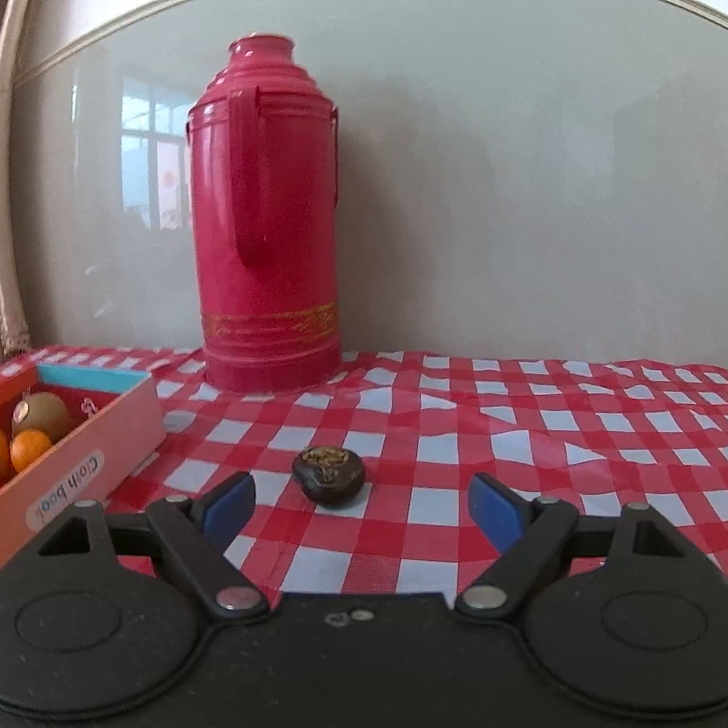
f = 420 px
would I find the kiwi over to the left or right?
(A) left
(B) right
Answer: A
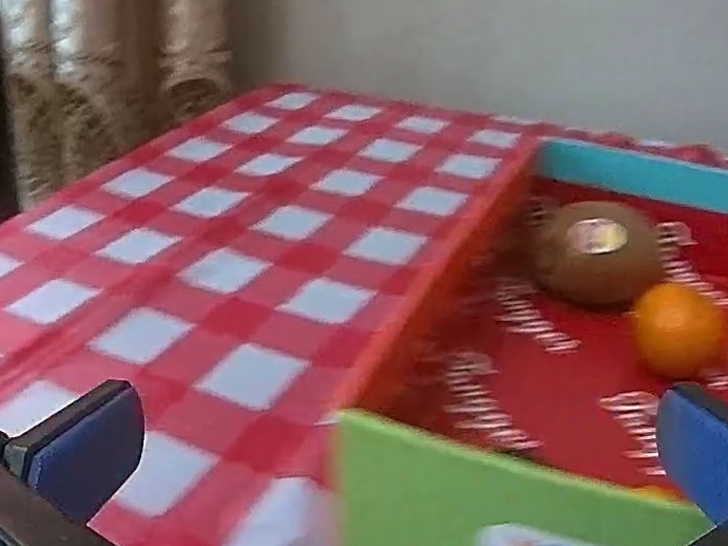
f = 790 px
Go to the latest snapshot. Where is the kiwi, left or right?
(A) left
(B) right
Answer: B
